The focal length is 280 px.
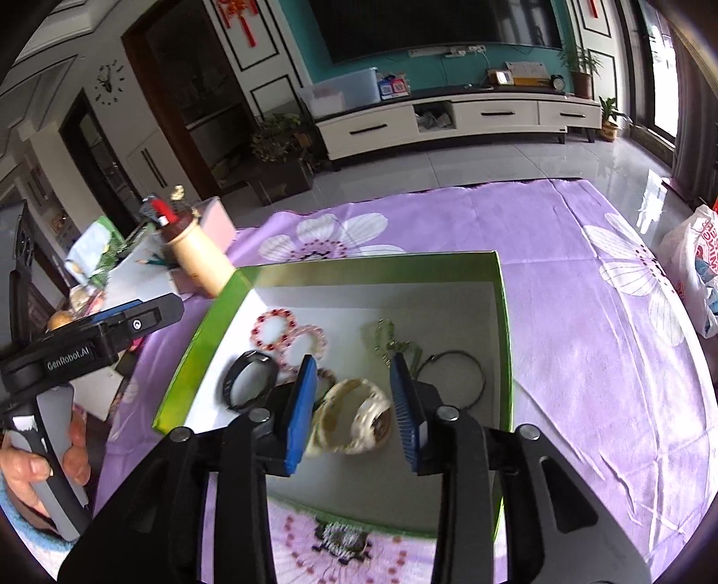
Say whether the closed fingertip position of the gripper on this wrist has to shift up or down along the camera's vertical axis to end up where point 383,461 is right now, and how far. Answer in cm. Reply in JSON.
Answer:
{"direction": "down", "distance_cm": 9.6}

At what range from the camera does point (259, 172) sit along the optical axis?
160.5 cm

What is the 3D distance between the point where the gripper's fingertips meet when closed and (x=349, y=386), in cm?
10.5

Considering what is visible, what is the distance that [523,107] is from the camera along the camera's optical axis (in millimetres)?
1195

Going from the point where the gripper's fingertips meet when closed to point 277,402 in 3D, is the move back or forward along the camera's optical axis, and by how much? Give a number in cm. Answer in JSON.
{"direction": "back", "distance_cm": 4.2}

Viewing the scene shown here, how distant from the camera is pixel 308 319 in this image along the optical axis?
31.4 centimetres

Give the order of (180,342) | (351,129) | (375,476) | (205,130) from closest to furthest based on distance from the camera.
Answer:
(375,476), (180,342), (351,129), (205,130)

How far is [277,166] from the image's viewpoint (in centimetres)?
156.9

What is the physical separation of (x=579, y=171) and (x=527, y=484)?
1780 millimetres

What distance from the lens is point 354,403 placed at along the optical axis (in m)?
0.225

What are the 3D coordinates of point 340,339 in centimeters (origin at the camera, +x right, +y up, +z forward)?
(-1.5, -4.9, 28.2)

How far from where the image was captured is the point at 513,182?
390 mm

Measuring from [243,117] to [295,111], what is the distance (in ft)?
6.224

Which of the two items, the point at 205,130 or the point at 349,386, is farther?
the point at 205,130

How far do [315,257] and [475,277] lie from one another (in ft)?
0.779

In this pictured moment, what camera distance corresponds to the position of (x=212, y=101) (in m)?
2.729

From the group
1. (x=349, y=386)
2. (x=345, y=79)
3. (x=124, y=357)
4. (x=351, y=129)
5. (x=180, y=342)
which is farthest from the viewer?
(x=351, y=129)

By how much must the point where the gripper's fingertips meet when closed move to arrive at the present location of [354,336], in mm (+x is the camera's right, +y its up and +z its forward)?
(-1, -8, 150)

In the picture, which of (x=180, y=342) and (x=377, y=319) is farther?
(x=180, y=342)

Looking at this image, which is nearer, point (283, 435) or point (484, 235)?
point (283, 435)

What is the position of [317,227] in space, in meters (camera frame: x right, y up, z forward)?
(-0.064, 0.109, 0.453)

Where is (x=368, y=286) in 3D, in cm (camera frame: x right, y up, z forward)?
(1.3, 0.5, 27.1)

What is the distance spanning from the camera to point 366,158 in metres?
1.697

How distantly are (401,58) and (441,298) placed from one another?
1.903m

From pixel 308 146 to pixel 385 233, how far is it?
5.332 feet

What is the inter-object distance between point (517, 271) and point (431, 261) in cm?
12.5

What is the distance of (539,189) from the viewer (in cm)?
35.7
